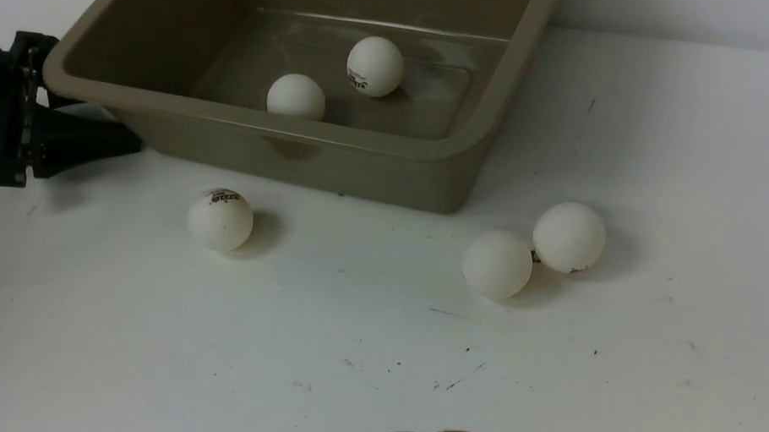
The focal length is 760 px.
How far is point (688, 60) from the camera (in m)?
0.53
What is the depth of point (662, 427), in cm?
39.0
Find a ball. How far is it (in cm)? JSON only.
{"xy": [375, 61], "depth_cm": 52.4}
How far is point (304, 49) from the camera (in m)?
0.60
